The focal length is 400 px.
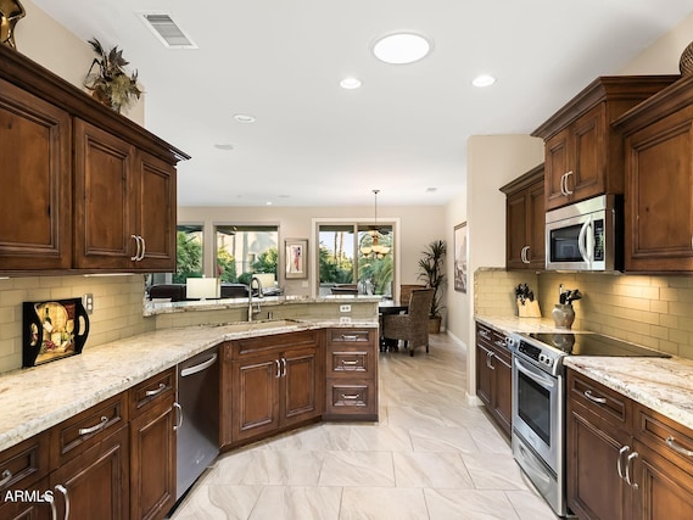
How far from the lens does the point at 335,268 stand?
8.81 m

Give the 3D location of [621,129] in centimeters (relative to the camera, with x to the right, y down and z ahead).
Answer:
(147, -70, 209)

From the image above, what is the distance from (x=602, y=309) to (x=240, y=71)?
10.2 feet

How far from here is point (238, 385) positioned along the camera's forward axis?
2.94m

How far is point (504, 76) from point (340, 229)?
20.4 feet

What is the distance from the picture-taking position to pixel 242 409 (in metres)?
2.98

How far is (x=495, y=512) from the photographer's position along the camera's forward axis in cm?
228

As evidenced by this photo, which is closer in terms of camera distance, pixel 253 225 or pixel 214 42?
pixel 214 42

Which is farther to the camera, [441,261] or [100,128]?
[441,261]

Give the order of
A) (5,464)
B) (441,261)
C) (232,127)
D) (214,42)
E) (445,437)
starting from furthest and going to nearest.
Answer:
(441,261) > (232,127) > (445,437) > (214,42) > (5,464)

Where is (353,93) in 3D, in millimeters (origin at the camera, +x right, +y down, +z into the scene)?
(57, -1274, 3029)

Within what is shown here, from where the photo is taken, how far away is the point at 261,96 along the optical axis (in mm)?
3138

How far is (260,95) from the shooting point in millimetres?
3116

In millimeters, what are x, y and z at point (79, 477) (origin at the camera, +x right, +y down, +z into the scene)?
(-1001, 819, 1514)

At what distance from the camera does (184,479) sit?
2385 mm

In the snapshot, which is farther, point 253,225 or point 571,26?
point 253,225

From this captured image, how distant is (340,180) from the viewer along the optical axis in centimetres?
611

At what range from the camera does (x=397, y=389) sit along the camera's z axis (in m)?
4.53

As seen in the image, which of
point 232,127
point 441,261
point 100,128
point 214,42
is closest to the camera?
point 100,128

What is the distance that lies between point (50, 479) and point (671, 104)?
287 cm

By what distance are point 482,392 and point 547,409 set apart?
1.43 meters

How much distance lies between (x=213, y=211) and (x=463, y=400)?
689 centimetres

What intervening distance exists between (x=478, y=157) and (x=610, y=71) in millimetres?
1439
